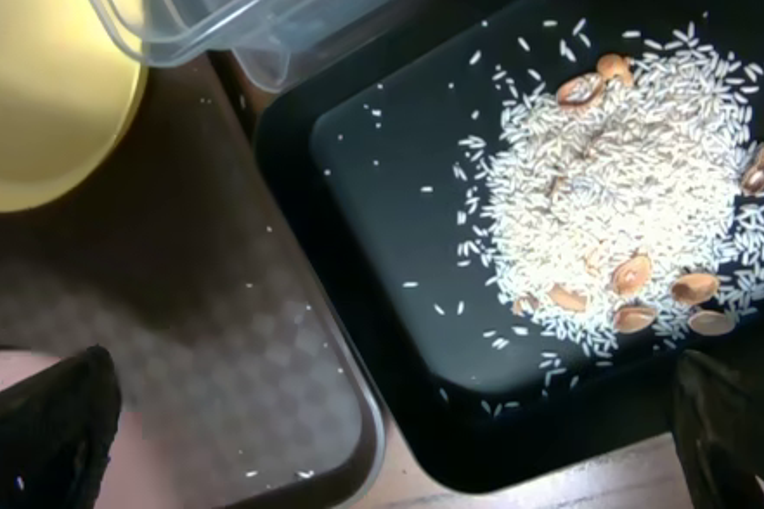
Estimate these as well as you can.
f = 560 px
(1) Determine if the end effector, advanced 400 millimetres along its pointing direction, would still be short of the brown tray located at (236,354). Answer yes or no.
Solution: No.
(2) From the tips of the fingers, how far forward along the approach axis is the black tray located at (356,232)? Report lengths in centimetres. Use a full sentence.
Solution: To be level with the black tray located at (356,232), the gripper must still advance 16.6 centimetres.
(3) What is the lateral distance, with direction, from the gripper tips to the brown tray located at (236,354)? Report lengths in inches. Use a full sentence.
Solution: To line the gripper up with the brown tray located at (236,354), it needs to move 3.1 inches to the left.
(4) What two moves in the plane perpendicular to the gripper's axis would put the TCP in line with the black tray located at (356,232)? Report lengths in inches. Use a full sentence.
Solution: Aligning the claw with the black tray located at (356,232) in the tool frame takes 0.6 inches to the left and 2.3 inches down.
